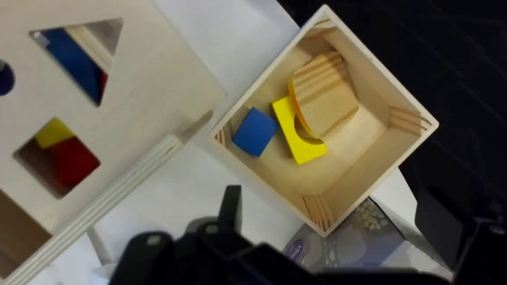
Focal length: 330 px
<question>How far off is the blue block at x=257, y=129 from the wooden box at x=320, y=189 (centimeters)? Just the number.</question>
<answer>9.2</answer>
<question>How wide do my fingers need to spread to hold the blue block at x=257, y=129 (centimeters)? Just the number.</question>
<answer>2.9</answer>
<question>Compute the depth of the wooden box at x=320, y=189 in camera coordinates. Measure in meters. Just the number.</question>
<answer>0.328</answer>
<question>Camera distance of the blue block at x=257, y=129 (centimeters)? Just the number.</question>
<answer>29.1</answer>
